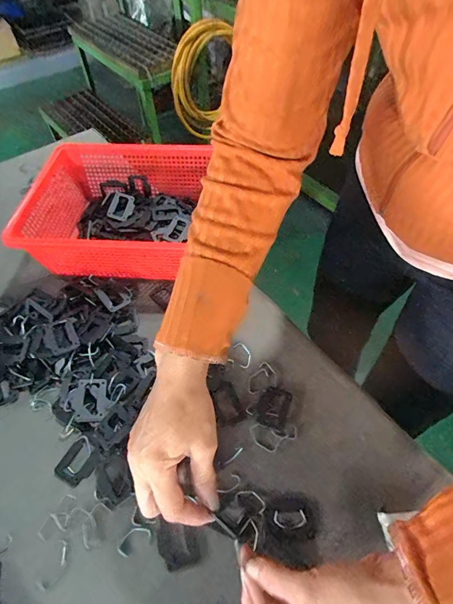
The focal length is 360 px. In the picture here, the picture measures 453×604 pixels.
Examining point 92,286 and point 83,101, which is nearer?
point 92,286

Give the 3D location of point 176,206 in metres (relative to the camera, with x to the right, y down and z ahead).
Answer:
(-0.089, -0.171, 0.637)

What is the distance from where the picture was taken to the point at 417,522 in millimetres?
241

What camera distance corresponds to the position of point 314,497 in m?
0.381

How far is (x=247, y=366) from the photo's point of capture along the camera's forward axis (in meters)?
0.467

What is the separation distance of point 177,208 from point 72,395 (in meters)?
0.357

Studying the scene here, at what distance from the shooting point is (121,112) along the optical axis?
6.646 ft

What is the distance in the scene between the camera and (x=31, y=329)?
0.473m

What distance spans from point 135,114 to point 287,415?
7.174 feet

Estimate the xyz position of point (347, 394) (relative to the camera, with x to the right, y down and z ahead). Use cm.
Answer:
(15.1, 11.5, 44.3)

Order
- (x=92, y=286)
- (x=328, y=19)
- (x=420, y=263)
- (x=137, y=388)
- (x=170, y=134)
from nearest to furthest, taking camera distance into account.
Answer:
(x=328, y=19), (x=420, y=263), (x=137, y=388), (x=92, y=286), (x=170, y=134)

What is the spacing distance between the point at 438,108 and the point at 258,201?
0.140 metres

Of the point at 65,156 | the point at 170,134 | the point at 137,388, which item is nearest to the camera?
the point at 137,388

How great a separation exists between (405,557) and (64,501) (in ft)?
1.084

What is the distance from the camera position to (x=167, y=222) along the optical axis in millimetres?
613

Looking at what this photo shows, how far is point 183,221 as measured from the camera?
2.002ft

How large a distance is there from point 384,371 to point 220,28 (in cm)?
141.4

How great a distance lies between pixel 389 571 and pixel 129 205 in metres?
0.581

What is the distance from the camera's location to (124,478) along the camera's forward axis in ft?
1.273

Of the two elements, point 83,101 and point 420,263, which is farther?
point 83,101

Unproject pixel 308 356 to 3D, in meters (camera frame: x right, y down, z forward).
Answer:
(0.109, 0.072, 0.471)

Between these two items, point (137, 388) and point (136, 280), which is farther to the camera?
point (136, 280)

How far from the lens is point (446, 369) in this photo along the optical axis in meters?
0.473
